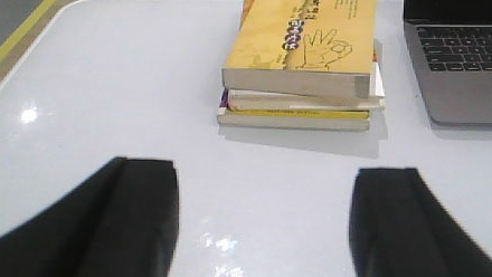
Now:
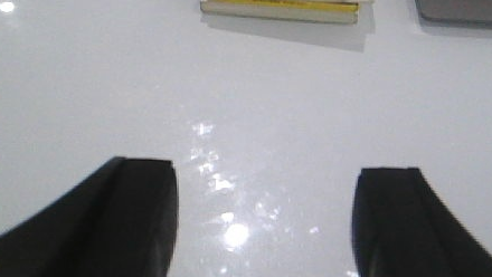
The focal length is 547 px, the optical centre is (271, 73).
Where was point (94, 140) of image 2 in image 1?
hidden
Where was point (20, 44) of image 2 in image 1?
[45, 164]
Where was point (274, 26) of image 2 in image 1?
[289, 135]
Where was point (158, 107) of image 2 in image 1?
hidden
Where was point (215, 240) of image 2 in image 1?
out of view
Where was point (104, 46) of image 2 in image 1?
hidden
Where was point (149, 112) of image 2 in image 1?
hidden
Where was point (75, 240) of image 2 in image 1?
on the gripper
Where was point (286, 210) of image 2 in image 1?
out of view
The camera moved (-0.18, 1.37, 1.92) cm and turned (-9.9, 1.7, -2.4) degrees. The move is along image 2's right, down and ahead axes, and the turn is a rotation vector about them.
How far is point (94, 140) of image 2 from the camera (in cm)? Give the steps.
Match in image 1: hidden, so can't triangulate
Estimated depth ≈ 42.1 cm
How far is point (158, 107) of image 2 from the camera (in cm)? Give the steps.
Match in image 1: hidden, so can't triangulate
Estimated depth ≈ 44.6 cm
